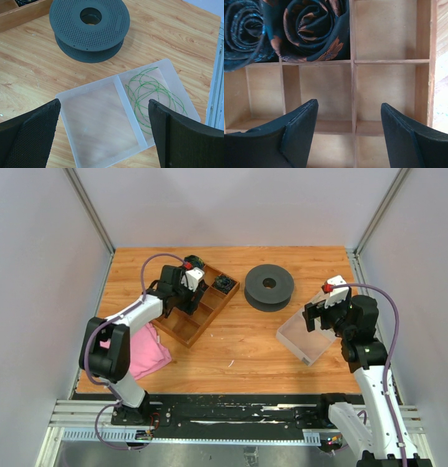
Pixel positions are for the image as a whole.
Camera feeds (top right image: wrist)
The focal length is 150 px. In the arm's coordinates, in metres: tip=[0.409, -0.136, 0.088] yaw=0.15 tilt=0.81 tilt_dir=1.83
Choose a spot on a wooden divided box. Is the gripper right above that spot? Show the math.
Wooden divided box: pixel (352, 63)
Spot straight below the gripper: (353, 97)
Error right in the image ≈ 0.000 m
Error up in the image ≈ 0.042 m
Image right, in the arm's axes = (cos(yaw), sin(yaw)) = (cos(0.15), sin(0.15)) = (0.989, 0.149)
Image up, in the arm's axes = (-sin(yaw), cos(yaw)) = (-0.149, 0.989)
Move = error right × image right + error up × image up = 0.000 × (0.989, 0.149) + 0.042 × (-0.149, 0.989) = (-0.006, 0.042) m
Goal = tip + move = (0.409, -0.136) + (-0.006, 0.042) = (0.403, -0.094) m
Length of the move = √((-0.006)² + 0.042²) = 0.042 m
Lined up (within 0.02 m)? 0.042 ≥ 0.02, so no
